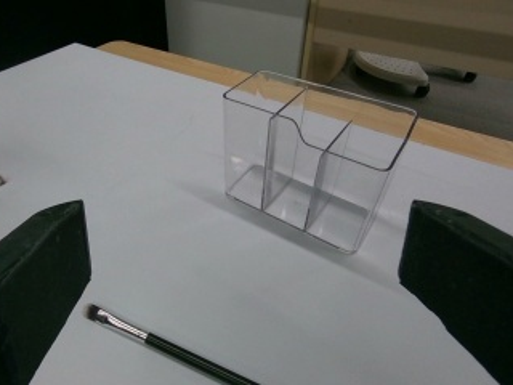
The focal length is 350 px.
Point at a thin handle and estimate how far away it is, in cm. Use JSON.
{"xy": [154, 340], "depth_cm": 22.2}
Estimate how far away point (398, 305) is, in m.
0.239
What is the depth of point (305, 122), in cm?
29.4
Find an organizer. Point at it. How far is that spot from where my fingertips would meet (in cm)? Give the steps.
Where the fingertips would meet: pixel (239, 212), depth ≈ 11.2 cm
Organizer: pixel (323, 122), depth ≈ 28.5 cm
Forward = object depth − fingertip depth = 28.5 − 11.2 = 17.3 cm
Right of the fingertips ≈ 8.2 cm
Down from the fingertips ≈ -6.3 cm
Distance = √(forward² + right² + down²) = √(17.3² + 8.2² + (-6.3)²) = 20.2 cm
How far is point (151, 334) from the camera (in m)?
0.225
